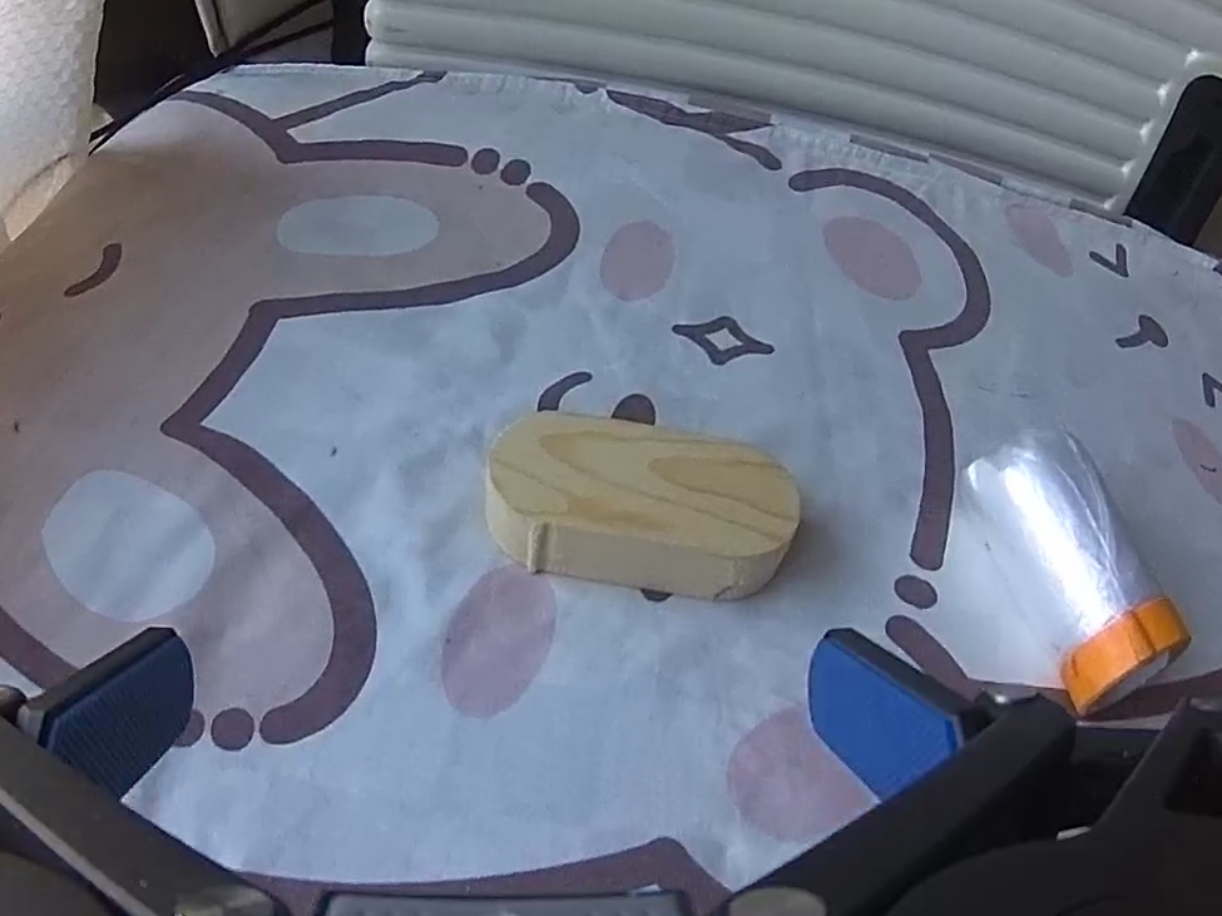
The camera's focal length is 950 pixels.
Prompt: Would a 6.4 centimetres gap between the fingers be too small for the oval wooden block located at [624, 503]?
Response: nope

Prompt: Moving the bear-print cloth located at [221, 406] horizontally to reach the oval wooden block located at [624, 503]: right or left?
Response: right

